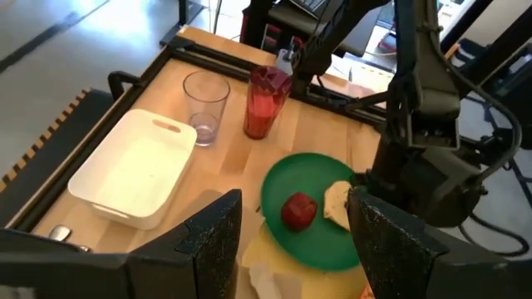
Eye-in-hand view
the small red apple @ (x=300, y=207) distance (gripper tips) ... 372 mm
